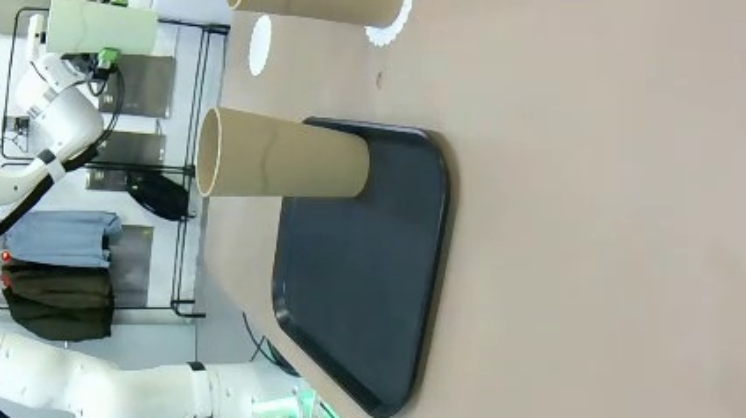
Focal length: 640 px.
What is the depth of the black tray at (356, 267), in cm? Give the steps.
Actual size ≈ 26.3 cm
Opposite edges: (336, 382), (379, 125)
Size in the image = √((379 - 336)² + (382 - 125)²) = 261 px
Distance = focal length · actual size / size in the image = 640 · 26.3 / 261 = 64.5 cm
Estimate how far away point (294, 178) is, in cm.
59.1
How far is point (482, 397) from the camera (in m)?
0.462
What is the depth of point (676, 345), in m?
0.308
